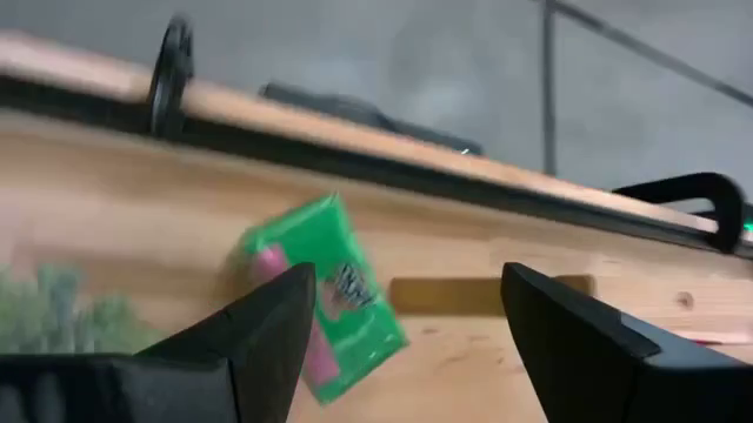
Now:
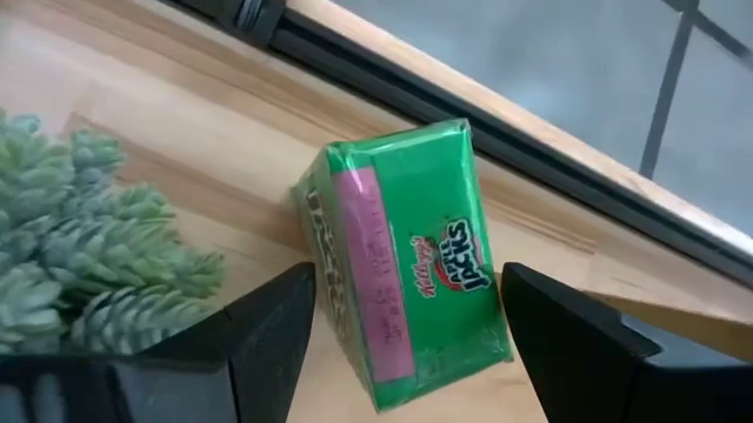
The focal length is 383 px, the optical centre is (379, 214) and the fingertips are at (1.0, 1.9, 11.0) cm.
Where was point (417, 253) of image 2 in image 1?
[322, 292]
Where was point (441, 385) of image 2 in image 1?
[359, 379]
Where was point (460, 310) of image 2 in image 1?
[359, 323]
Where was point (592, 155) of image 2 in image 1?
[470, 163]
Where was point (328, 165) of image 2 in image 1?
[247, 250]
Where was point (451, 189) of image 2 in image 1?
[333, 247]
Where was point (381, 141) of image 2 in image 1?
[279, 223]
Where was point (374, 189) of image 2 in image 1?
[282, 257]
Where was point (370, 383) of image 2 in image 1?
[311, 390]
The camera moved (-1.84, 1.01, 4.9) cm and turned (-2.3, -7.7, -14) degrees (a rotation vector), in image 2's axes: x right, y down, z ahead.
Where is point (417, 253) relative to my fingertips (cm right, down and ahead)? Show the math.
Match in image 1: (322, 292)
Lens distortion: small
With the camera's turn undone = (322, 292) rotated by (2.3, 7.7, 14) degrees = (359, 266)
Disparity in x = 359 − 417 = -58 px
Pixels from centre = 359 − 379 = -20 px
Depth = (focal length × move right − pixels from centre × move ahead) / disparity = (383 × (-1.84) − (-20) × 4.9) / (-58) = (-704.72 − (-98)) / (-58) = -606.72 / (-58) = 10.5 cm
Right of the camera = (x − centre x) × depth / focal length = (417 − 379) × 10.5 / 383 = 1.0 cm
Down from the camera = (y − centre y) × depth / focal length = (253 − 214) × 10.5 / 383 = 1.1 cm
From the fingertips = (right, down, depth) − fingertips = (1.0, 1.1, 10.5) − (1.0, 1.9, 11.0) = (0.0, -0.8, -0.5) cm
Would closing now pinch that exact spot? yes
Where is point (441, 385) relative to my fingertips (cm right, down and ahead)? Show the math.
Match in image 1: (359, 379)
Lens distortion: small
With the camera's turn undone = (359, 379) rotated by (2.3, 7.7, 14) degrees = (373, 357)
Disparity in x = 373 − 441 = -68 px
Pixels from centre = 373 − 379 = -6 px
Depth = (focal length × move right − pixels from centre × move ahead) / disparity = (383 × (-1.84) − (-6) × 4.9) / (-68) = (-704.72 − (-29.4)) / (-68) = -675.32 / (-68) = 9.9 cm
Right of the camera = (x − centre x) × depth / focal length = (441 − 379) × 9.9 / 383 = 1.6 cm
Down from the camera = (y − centre y) × depth / focal length = (385 − 214) × 9.9 / 383 = 4.4 cm
From the fingertips = (right, down, depth) − fingertips = (1.6, 4.4, 9.9) − (1.0, 1.9, 11.0) = (0.6, 2.5, -1.1) cm
Would closing now pinch that exact spot? no
